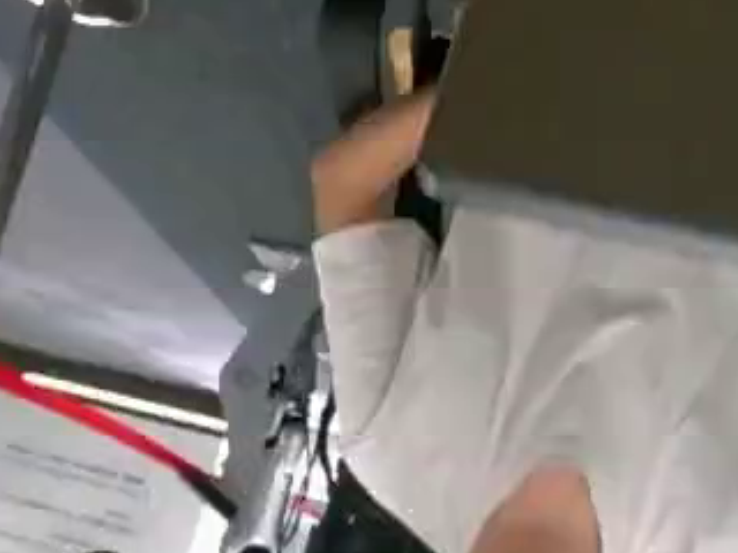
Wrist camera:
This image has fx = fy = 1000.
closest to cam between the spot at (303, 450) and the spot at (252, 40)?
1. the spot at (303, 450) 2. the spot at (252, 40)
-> 1
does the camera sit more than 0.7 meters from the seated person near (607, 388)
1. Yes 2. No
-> 1
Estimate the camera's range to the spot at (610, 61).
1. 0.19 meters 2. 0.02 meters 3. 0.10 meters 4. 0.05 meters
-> 1
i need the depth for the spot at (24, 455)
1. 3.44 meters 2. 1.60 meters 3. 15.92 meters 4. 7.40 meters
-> 4
